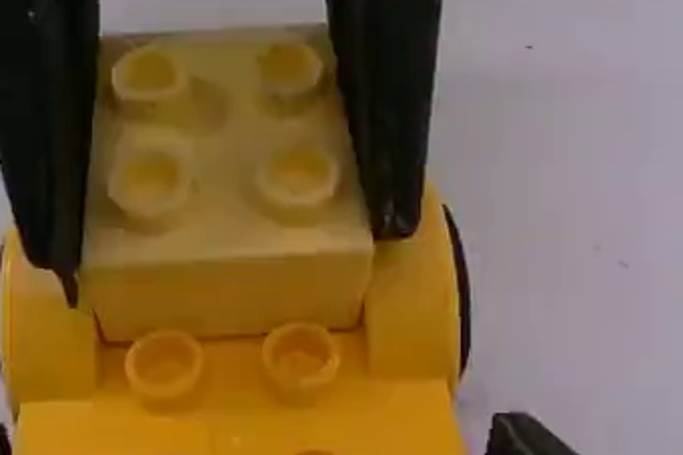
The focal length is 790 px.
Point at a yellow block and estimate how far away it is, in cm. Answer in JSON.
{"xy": [223, 215], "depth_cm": 9.1}
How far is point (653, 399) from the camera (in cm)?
11.2
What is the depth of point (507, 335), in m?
0.121
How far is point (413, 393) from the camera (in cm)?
9.4
